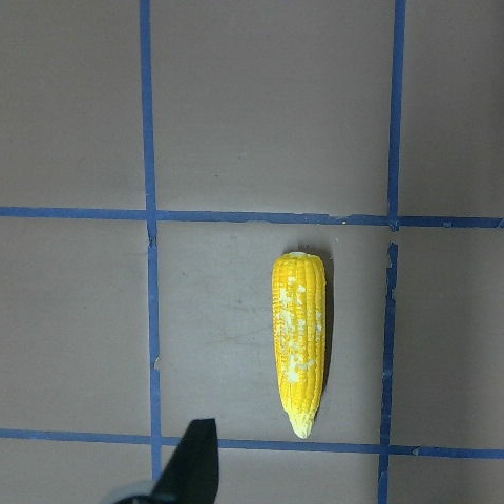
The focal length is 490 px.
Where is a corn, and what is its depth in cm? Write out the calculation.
Location: (298, 280)
Endpoints: (298, 252), (298, 436)
Size in pixels = 436 − 252 = 184 px
True size ≈ 20.3 cm
Depth = focal length × true size ÷ size in pixels = 490 × 20.3 ÷ 184 = 54.1 cm
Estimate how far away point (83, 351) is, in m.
0.564
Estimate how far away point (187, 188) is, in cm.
53.4
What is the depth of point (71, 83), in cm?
52.3
